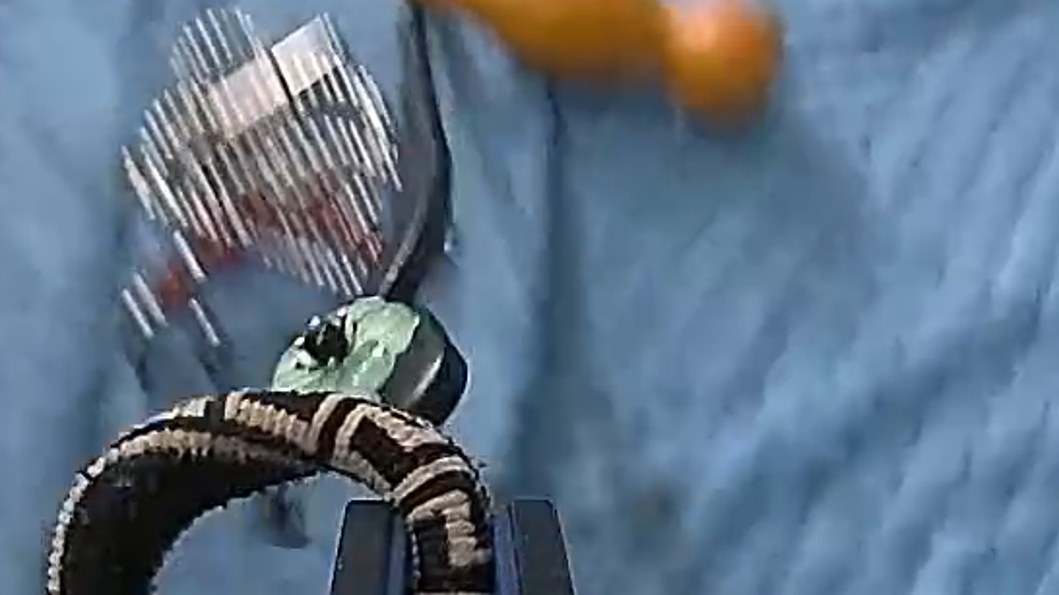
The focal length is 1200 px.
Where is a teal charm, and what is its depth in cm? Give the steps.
Location: (379, 344)
Opposite edges: (295, 338), (467, 370)
Size in the image = sqrt((467 - 295)^2 + (370 - 338)^2) = 175 px
Physical size ≈ 2.2 cm
Depth = focal length * physical size / size in the image = 1200 * 2.2 / 175 = 15.1 cm
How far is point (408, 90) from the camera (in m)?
0.273
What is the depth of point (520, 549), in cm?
10.8
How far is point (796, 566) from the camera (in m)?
0.217
